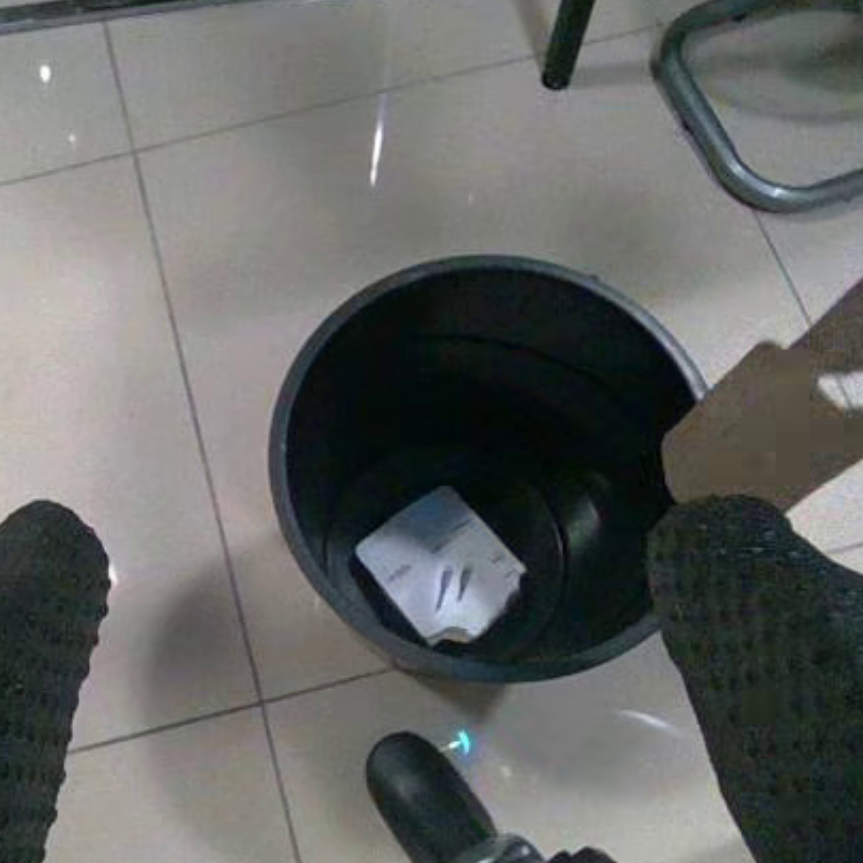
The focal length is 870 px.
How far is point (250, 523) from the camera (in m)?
0.723
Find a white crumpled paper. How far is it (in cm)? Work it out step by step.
Location: (442, 567)
Opposite edges: (396, 515), (492, 623)
Span in pixels = sqrt((492 - 396)^2 + (623 - 515)^2) = 144 px
True span ≈ 11.3 cm
Depth = focal length * true span / span in pixels = 870 * 11.3 / 144 = 68.3 cm
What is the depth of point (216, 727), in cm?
67.2
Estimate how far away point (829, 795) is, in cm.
6.9
